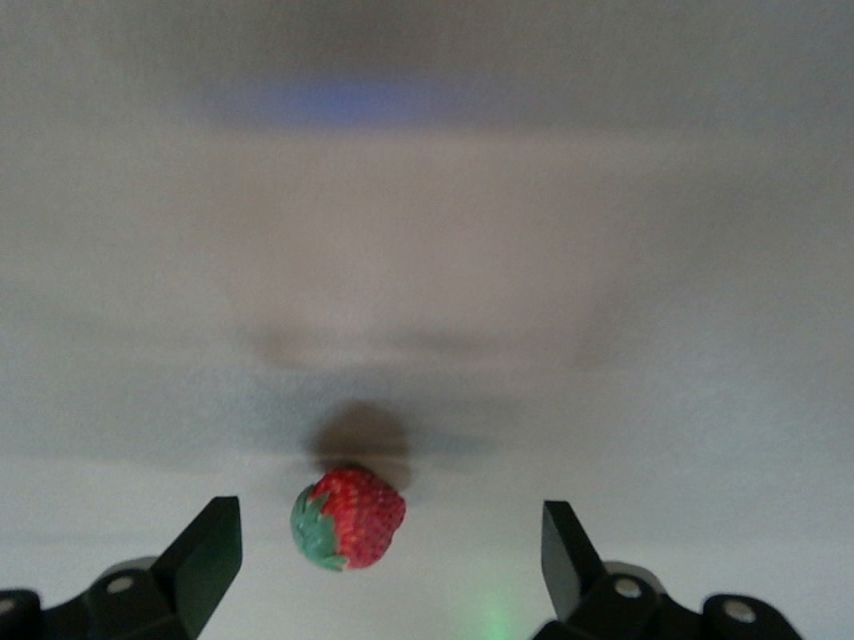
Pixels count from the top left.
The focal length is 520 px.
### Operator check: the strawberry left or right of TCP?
left

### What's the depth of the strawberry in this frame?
162 mm

